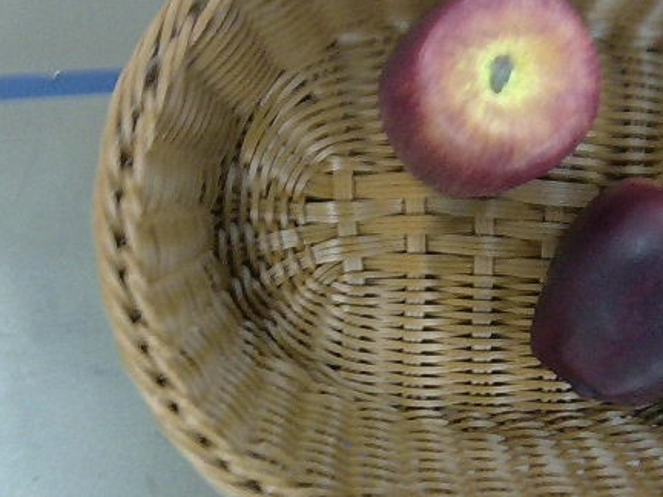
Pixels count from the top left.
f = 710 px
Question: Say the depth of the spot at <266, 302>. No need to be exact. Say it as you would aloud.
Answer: thirty centimetres

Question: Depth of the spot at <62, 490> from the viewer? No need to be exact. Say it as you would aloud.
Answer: thirty-one centimetres

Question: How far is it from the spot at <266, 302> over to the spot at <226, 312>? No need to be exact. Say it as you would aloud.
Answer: two centimetres

